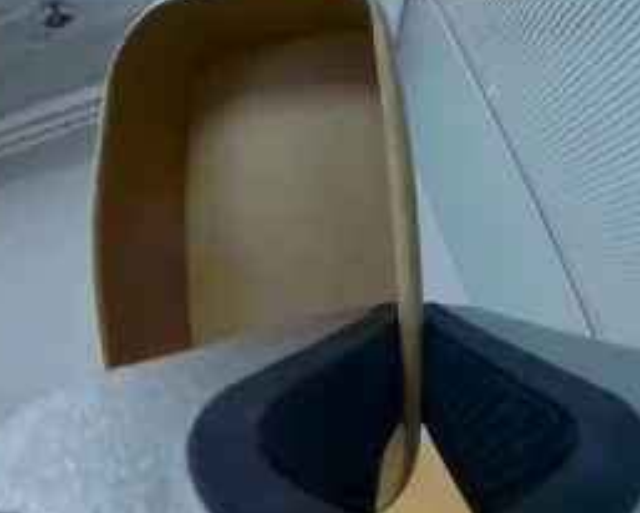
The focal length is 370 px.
Along the optical axis, point (88, 13) is offset behind point (559, 217) by 110.9 cm.
The camera sees point (574, 312) at a depth of 109.2 cm.
The camera sees point (344, 197) at a depth of 13.3 cm.
Relative to the camera, point (80, 173) sits at a depth of 271.2 cm.
